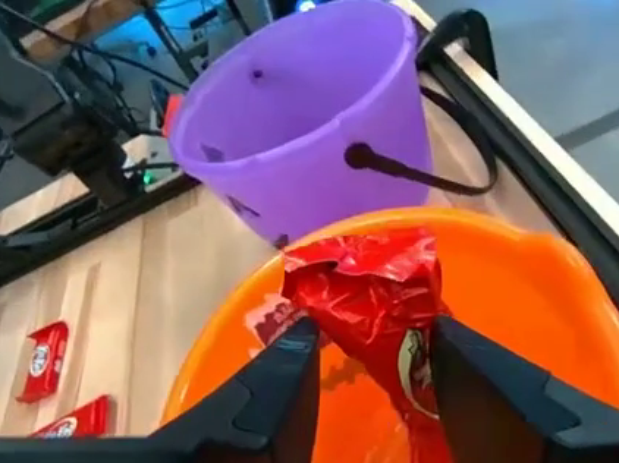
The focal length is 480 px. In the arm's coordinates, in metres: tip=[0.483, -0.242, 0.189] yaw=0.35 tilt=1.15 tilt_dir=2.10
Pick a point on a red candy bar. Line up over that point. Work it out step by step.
Red candy bar: pixel (380, 315)
Where the gripper would land: (387, 342)
Error right in the image ≈ 0.001 m
Error up in the image ≈ 0.002 m
Image right, in the arm's axes = (cos(yaw), sin(yaw)) = (cos(0.35), sin(0.35)) = (0.939, 0.343)
Image up, in the arm's axes = (-sin(yaw), cos(yaw)) = (-0.343, 0.939)
Move = error right * image right + error up * image up = 0.001 * (0.939, 0.343) + 0.002 * (-0.343, 0.939) = (0.000, 0.002) m
Target = tip + move = (0.483, -0.242) + (0.000, 0.002) = (0.483, -0.240) m
Distance to move = sqrt(0.000^2 + 0.002^2) = 0.002 m
Lined up before moving (within 0.02 m)? 0.002 < 0.02, so yes
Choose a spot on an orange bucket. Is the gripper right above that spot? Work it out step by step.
Orange bucket: pixel (563, 337)
Where the gripper would land: (387, 342)
Error right in the image ≈ 0.045 m
Error up in the image ≈ 0.033 m
Image right, in the arm's axes = (cos(yaw), sin(yaw)) = (cos(0.35), sin(0.35)) = (0.939, 0.343)
Image up, in the arm's axes = (-sin(yaw), cos(yaw)) = (-0.343, 0.939)
Move = error right * image right + error up * image up = 0.045 * (0.939, 0.343) + 0.033 * (-0.343, 0.939) = (0.031, 0.046) m
Target = tip + move = (0.483, -0.242) + (0.031, 0.046) = (0.514, -0.196) m
Distance to move = sqrt(0.031^2 + 0.046^2) = 0.055 m
Lined up (within 0.02 m)? 0.055 >= 0.02, so no
